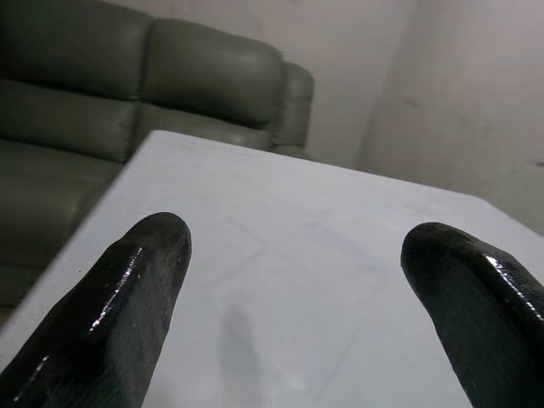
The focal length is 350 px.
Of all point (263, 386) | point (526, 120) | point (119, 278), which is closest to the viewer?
point (119, 278)

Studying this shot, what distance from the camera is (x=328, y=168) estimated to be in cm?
72.2

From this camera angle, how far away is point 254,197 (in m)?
0.47

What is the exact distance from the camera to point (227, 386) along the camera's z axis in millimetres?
194

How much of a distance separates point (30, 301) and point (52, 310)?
192mm

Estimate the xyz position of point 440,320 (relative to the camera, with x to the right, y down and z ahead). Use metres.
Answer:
(0.041, 0.028, 0.084)

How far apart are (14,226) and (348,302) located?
2.794ft

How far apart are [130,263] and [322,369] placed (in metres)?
0.19

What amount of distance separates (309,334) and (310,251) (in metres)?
0.13

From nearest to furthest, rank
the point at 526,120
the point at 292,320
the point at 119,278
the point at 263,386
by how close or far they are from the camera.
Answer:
1. the point at 119,278
2. the point at 263,386
3. the point at 292,320
4. the point at 526,120

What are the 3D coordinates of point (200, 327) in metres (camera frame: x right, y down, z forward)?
(-0.046, 0.081, 0.229)

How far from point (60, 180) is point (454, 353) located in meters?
1.04

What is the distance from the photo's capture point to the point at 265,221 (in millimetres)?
408

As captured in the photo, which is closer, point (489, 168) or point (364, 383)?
point (364, 383)

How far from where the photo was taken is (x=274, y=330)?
0.24m

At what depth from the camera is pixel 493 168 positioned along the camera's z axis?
93.5cm

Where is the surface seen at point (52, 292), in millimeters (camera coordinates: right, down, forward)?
(-141, 57, 225)

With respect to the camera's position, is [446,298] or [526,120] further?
[526,120]

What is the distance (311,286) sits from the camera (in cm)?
30.5

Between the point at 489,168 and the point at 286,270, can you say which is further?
the point at 489,168

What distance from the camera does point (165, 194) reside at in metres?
0.41

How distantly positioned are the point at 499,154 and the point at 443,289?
3.388 feet

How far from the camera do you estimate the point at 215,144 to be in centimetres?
70.3
